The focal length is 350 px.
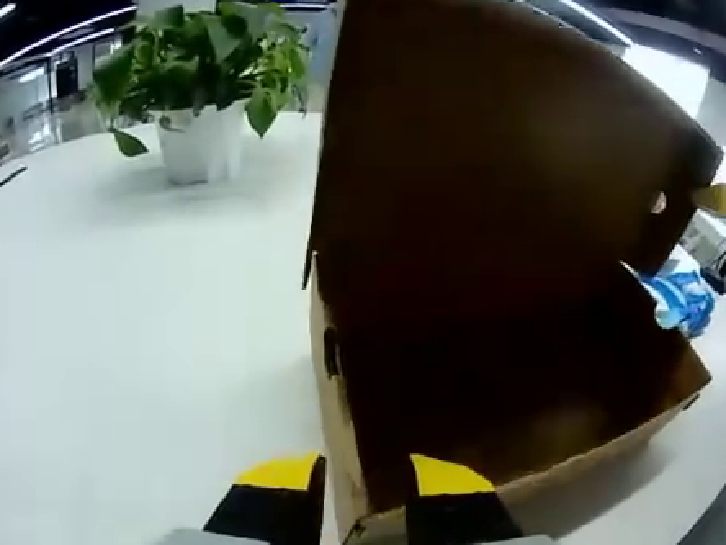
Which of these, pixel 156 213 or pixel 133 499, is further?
pixel 156 213

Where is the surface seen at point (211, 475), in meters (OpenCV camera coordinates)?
(-0.094, 0.123, 0.171)

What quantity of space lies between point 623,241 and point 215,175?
552 mm

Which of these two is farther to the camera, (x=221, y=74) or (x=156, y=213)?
(x=156, y=213)

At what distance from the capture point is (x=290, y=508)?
7.1 centimetres

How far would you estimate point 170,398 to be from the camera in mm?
208

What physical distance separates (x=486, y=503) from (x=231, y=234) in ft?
1.25

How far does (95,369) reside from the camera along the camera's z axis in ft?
0.69

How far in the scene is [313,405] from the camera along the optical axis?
0.22 meters

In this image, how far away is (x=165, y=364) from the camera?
231mm

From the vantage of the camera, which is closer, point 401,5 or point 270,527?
point 270,527

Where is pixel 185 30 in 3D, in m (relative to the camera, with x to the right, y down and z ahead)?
(-0.218, -0.305, 0.307)

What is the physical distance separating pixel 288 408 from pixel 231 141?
0.44 metres

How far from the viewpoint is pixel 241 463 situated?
181 millimetres

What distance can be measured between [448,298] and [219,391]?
0.18 metres

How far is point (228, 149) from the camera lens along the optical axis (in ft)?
1.63

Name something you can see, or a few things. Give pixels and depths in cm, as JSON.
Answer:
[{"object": "round white table", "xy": [72, 347], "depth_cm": 22.2}, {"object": "potted plant", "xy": [200, 77], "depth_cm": 35.6}, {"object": "cardboard shoe box", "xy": [514, 411], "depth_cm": 22.7}]

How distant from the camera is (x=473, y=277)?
24.0 cm
